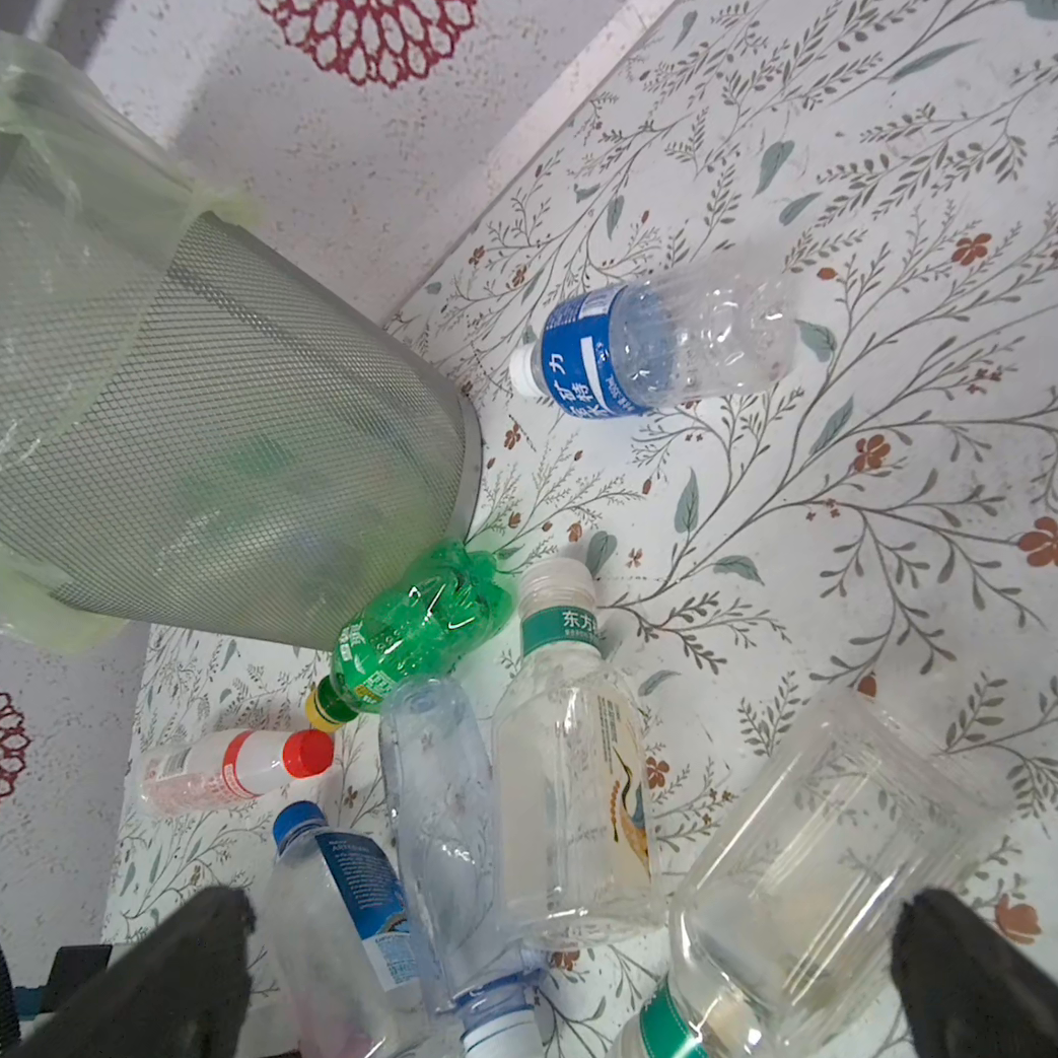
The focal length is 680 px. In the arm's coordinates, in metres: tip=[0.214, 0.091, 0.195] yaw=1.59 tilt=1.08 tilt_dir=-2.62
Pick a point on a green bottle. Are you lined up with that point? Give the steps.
Green bottle: pixel (439, 614)
Going straight down, the gripper lands at: (969, 900)
Gap right in the image ≈ -0.238 m
Gap up in the image ≈ 0.135 m
Image right, in the arm's axes = (cos(yaw), sin(yaw)) = (cos(1.59), sin(1.59)) = (-0.019, 1.000)
Image up, in the arm's axes = (-sin(yaw), cos(yaw)) = (-1.000, -0.019)
Move = gap right × image right + gap up × image up = -0.238 × (-0.019, 1.000) + 0.135 × (-1.000, -0.019) = (-0.130, -0.241) m
Target = tip + move = (0.214, 0.091) + (-0.130, -0.241) = (0.084, -0.150) m
Distance to move = √((-0.130)² + (-0.241)²) = 0.274 m
Lined up (within 0.02 m)? 0.274 ≥ 0.02, so no
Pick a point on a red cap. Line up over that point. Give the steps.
Red cap: pixel (311, 749)
Going straight down, the gripper lands at: (969, 900)
Gap right in the image ≈ -0.405 m
Gap up in the image ≈ 0.082 m
Image right, in the arm's axes = (cos(yaw), sin(yaw)) = (cos(1.59), sin(1.59)) = (-0.019, 1.000)
Image up, in the arm's axes = (-sin(yaw), cos(yaw)) = (-1.000, -0.019)
Move = gap right × image right + gap up × image up = -0.405 × (-0.019, 1.000) + 0.082 × (-1.000, -0.019) = (-0.074, -0.407) m
Target = tip + move = (0.214, 0.091) + (-0.074, -0.407) = (0.140, -0.316) m
Distance to move = √((-0.074)² + (-0.407)²) = 0.414 m
Lined up to begin with (within 0.02 m)? 0.414 ≥ 0.02, so no
